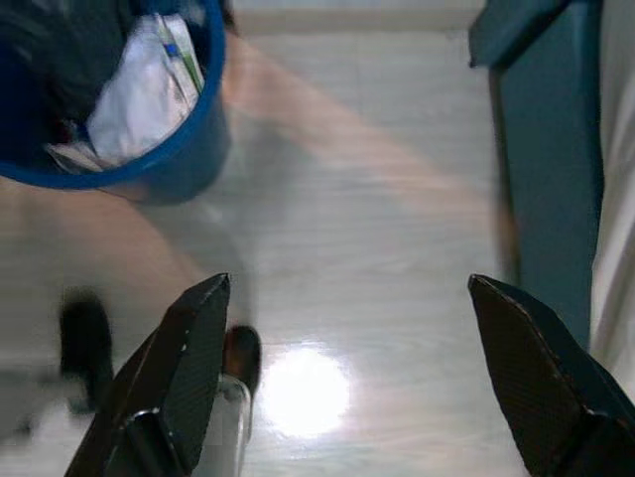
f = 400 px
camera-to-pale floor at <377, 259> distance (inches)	24.1
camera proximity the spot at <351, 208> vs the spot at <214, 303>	spot at <214, 303>
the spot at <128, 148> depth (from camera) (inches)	18.9
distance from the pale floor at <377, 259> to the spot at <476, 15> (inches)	17.0
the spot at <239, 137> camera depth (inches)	23.9
